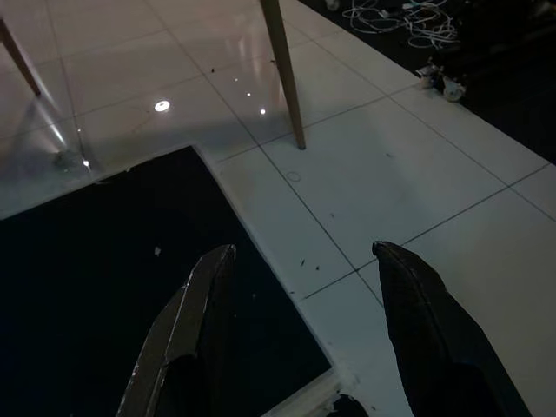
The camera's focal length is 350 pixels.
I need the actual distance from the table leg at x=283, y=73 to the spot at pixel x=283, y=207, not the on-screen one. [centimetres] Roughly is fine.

Around 39 centimetres

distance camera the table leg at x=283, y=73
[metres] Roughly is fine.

Around 1.02 metres

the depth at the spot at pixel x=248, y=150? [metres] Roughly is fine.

Around 1.22 metres

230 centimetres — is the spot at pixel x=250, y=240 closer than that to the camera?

Yes

